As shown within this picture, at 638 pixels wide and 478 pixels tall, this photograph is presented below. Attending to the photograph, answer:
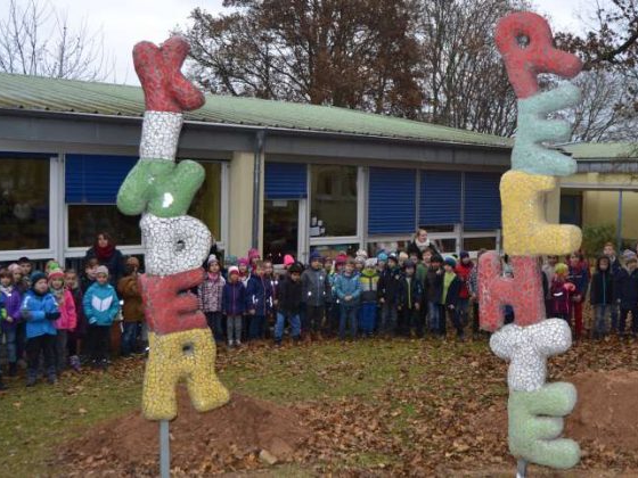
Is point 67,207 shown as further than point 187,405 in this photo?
Yes

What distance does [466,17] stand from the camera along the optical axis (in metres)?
35.8

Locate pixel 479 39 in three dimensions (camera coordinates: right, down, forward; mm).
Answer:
(7323, -9148, 35637)

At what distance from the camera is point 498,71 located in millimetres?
36557

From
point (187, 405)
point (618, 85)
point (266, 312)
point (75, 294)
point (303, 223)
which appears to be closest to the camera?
point (187, 405)

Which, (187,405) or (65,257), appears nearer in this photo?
(187,405)

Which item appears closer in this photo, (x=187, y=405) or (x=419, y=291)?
(x=187, y=405)

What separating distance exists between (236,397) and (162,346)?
7.19 ft

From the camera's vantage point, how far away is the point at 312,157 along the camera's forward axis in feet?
55.7

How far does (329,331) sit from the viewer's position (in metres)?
14.5

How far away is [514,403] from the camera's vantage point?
20.9ft

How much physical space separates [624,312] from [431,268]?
376 cm

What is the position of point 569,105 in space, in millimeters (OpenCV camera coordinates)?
(2076, -1112, 6456)

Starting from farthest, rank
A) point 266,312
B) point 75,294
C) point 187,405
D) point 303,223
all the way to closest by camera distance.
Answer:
point 303,223 → point 266,312 → point 75,294 → point 187,405

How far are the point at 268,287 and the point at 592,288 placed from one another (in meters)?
5.98

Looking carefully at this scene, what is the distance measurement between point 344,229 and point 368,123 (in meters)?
4.38

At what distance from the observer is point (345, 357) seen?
41.9 feet

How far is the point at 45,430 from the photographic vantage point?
29.4ft

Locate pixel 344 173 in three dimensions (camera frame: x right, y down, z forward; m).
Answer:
(0.58, -1.49, 17.79)

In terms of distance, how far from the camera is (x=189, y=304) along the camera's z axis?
6.91 m

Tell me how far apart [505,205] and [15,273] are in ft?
25.0

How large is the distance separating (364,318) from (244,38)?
74.3 feet

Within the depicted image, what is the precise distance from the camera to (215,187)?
15872mm
